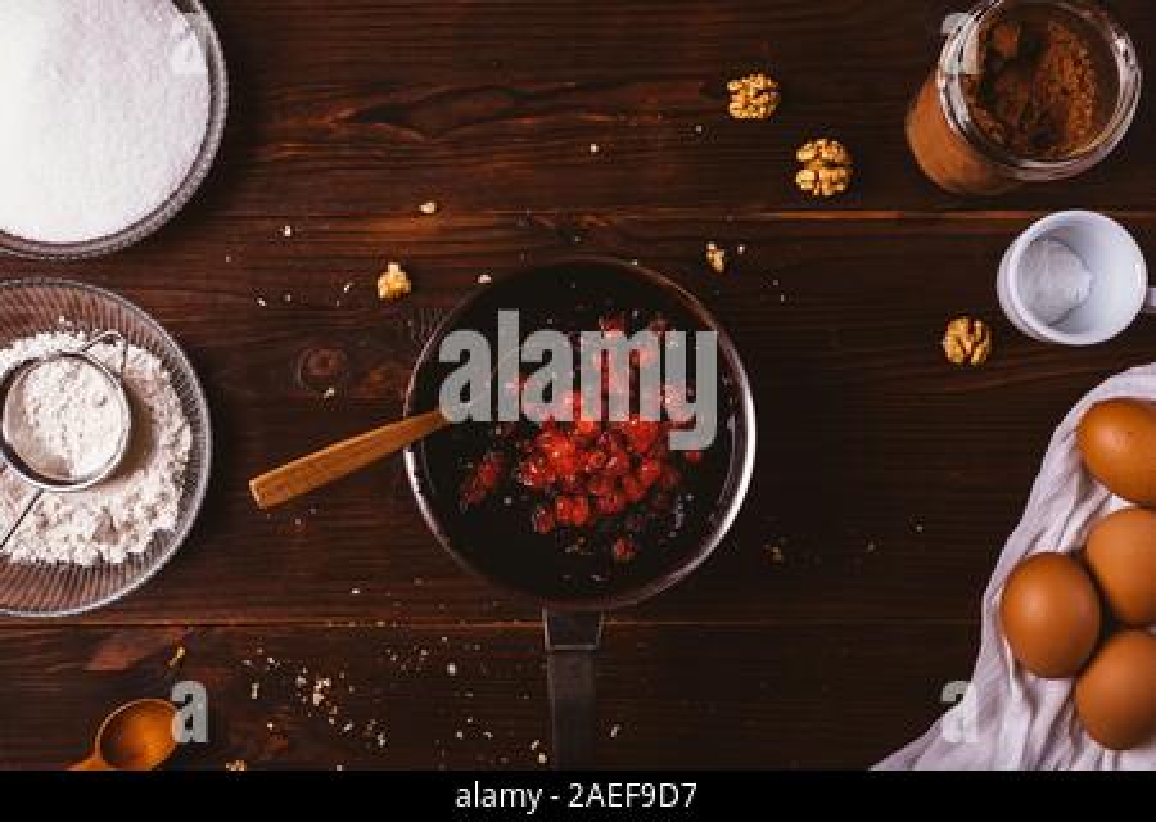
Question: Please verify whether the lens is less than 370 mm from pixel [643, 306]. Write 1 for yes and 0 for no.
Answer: 0

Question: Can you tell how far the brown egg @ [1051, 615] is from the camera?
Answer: Estimated at 814 mm.

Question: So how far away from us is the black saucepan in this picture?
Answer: Roughly 836 mm.

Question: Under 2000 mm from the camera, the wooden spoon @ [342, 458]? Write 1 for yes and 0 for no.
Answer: 1

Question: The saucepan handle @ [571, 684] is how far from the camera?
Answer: I'd estimate 815 mm.

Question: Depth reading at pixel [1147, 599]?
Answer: Somewhere near 820 mm.

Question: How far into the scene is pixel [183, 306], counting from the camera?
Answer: Somewhere near 863 mm.

